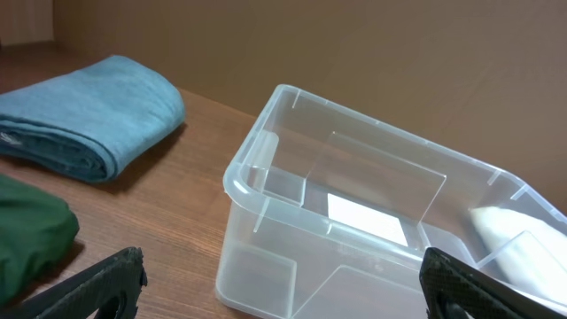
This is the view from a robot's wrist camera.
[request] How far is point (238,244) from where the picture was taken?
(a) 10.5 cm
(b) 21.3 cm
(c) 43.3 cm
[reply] (b)
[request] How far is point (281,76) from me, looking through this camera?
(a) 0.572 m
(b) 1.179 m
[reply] (a)
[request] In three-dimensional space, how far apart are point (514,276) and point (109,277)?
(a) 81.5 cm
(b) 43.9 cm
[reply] (b)
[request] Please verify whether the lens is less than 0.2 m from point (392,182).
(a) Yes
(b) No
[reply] (b)
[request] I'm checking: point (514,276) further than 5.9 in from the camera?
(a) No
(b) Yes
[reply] (b)
